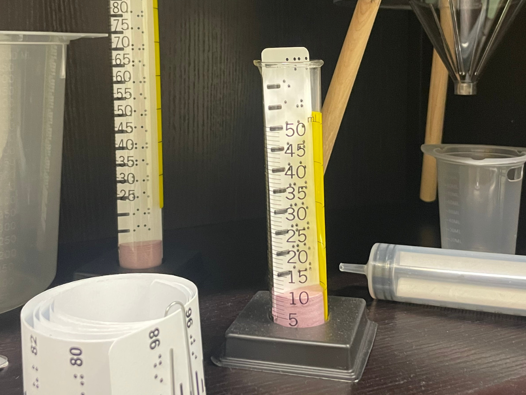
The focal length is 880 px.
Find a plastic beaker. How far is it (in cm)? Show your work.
Pixel: (480, 194)
Edge pixels: (479, 145), (480, 250)
Size in pixels = √((480 - 479)² + (250 - 145)²) = 105 px
Physical size ≈ 6.7 cm
Distance = focal length · physical size / size in pixels = 880 · 6.7 / 105 = 56.2 cm
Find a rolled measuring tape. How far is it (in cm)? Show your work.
Pixel: (113, 359)
Edge pixels: (25, 375), (200, 341)
Size in pixels = √((200 - 25)² + (375 - 341)²) = 178 px
Physical size ≈ 7.5 cm
Distance = focal length · physical size / size in pixels = 880 · 7.5 / 178 = 37.1 cm
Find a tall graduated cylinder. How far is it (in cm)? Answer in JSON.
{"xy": [134, 79], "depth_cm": 51.4}
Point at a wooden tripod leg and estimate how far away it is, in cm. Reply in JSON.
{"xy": [435, 105], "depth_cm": 65.9}
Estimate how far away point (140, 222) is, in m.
0.52
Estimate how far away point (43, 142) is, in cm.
49.7
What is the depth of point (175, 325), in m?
0.37
